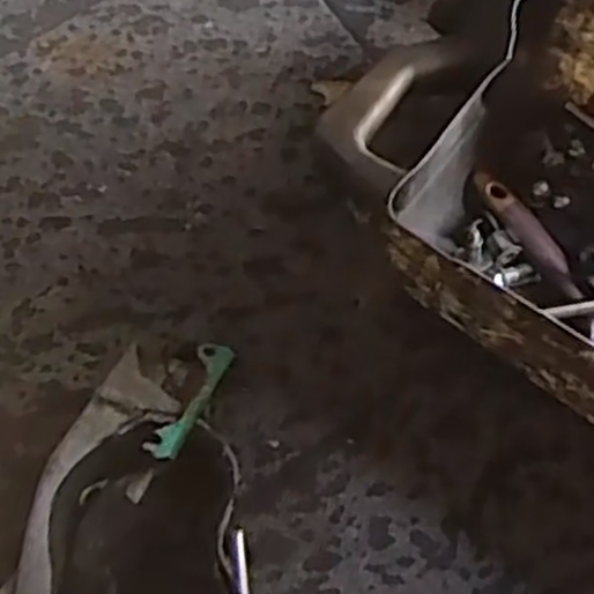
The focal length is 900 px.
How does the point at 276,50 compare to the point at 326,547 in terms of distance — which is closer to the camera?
the point at 326,547

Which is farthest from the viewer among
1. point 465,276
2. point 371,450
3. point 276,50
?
point 276,50

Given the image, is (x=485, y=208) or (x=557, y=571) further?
(x=485, y=208)

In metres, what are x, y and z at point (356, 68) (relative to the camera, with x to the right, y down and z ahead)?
(0.036, -0.137, 0.536)

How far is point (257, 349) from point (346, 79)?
0.569 feet

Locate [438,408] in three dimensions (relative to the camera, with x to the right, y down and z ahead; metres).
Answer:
(0.074, 0.058, 0.471)

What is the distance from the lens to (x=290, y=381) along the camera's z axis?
0.478 metres

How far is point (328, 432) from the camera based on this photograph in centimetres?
47.1

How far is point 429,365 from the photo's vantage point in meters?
0.478

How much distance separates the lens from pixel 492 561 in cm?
45.1

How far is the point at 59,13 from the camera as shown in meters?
0.550

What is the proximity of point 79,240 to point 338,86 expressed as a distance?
176mm

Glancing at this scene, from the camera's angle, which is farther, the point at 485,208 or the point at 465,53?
the point at 485,208

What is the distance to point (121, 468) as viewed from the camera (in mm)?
456

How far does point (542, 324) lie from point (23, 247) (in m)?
0.285

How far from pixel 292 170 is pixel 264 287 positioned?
7.2 centimetres

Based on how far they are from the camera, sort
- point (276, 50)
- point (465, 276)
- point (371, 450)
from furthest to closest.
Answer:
point (276, 50)
point (371, 450)
point (465, 276)

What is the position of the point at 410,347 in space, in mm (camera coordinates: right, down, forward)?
(61, 27, 481)

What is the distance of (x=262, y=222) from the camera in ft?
1.658

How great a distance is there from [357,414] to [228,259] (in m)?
0.111

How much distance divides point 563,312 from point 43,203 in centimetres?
29.3

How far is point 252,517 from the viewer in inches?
17.96

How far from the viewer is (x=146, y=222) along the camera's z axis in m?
0.508
